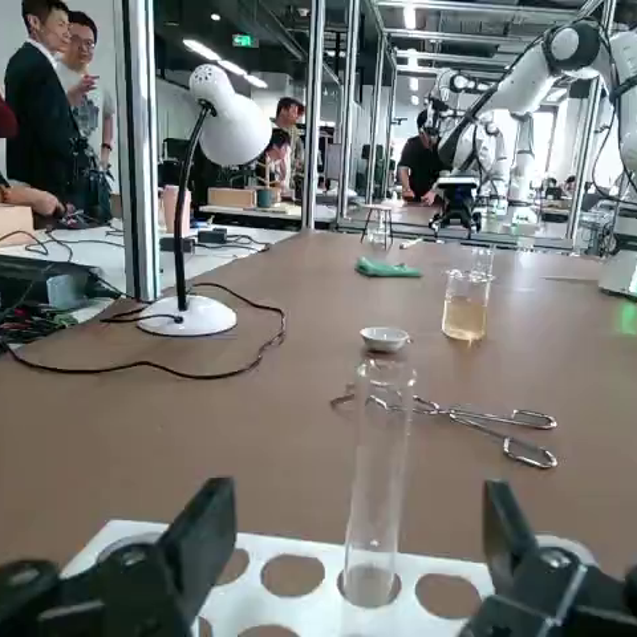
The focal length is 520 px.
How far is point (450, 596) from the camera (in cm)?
18.4
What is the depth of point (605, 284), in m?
1.309
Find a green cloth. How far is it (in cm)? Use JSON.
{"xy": [369, 268], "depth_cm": 125.5}
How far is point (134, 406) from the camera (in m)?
0.503
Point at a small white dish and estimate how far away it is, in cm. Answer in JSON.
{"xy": [381, 339], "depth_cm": 72.4}
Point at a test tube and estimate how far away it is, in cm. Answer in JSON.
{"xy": [384, 381], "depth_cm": 18.3}
